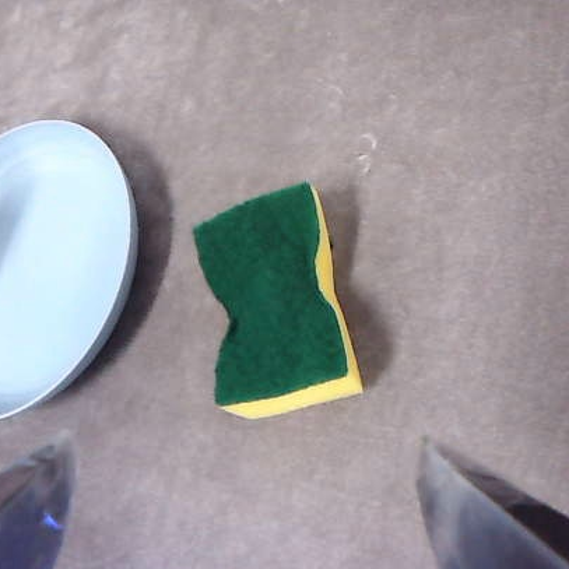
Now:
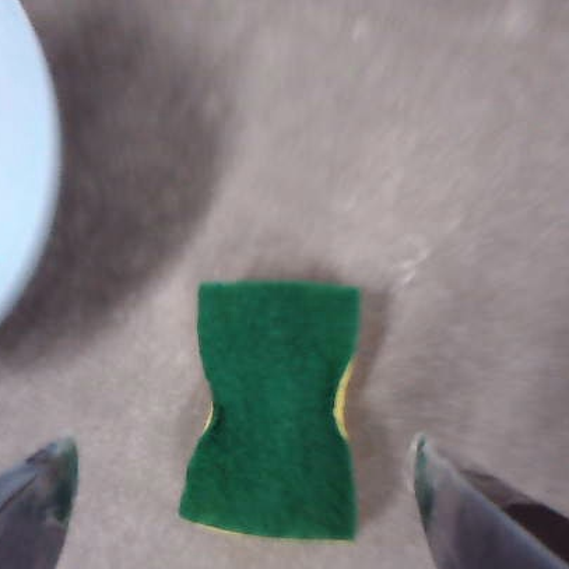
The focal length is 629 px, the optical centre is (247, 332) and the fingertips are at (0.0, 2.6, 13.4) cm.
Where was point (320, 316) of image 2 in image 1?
[284, 214]
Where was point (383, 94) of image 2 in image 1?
[313, 33]
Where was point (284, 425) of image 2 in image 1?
[273, 305]
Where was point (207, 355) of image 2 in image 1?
[212, 280]
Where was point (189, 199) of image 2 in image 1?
[189, 180]
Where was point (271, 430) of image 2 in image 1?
[264, 313]
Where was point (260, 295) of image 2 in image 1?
[235, 216]
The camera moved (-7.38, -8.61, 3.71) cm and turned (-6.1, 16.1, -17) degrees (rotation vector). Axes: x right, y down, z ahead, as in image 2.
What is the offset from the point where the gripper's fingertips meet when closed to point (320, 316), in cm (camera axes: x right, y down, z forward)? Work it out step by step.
Same point in image 1: (284, 214)
Lens distortion: small
Corrected for the turn = (284, 214) rotated by (6.1, -16.1, 17) degrees = (151, 131)
Disparity in y = 131 − 316 = -185 px
Pixels from centre = 131 − 332 = -201 px
Depth = (focal length × move down − pixels from centre × move ahead) / disparity = (629 × (-8.61) − (-201) × 3.71) / (-185) = (-5415.69 − (-745.71)) / (-185) = -4669.98 / (-185) = 25.2 cm
Right of the camera = (x − centre x) × depth / focal length = (320 − 247) × 25.2 / 629 = 2.9 cm
Down from the camera = (y − centre y) × depth / focal length = (316 − 332) × 25.2 / 629 = -0.6 cm
From the fingertips = (right, down, depth) − fingertips = (2.9, -0.6, 25.2) − (0.0, 2.6, 13.4) = (2.9, -3.2, 11.8) cm
Between the fingers? no
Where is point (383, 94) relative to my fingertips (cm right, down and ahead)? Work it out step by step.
Same point in image 1: (313, 33)
Lens distortion: small
Corrected for the turn = (313, 33) rotated by (6.1, -16.1, 17) degrees = (236, -42)
Disparity in x = 236 − 383 = -147 px
Pixels from centre = 236 − 247 = -11 px
Depth = (focal length × move right − pixels from centre × move ahead) / disparity = (629 × (-7.38) − (-11) × 3.71) / (-147) = (-4642.02 − (-40.81)) / (-147) = -4601.21 / (-147) = 31.3 cm
Right of the camera = (x − centre x) × depth / focal length = (383 − 247) × 31.3 / 629 = 6.8 cm
Down from the camera = (y − centre y) × depth / focal length = (94 − 332) × 31.3 / 629 = -11.8 cm
From the fingertips = (right, down, depth) − fingertips = (6.8, -11.8, 31.3) − (0.0, 2.6, 13.4) = (6.8, -14.4, 17.9) cm
Between the fingers? no
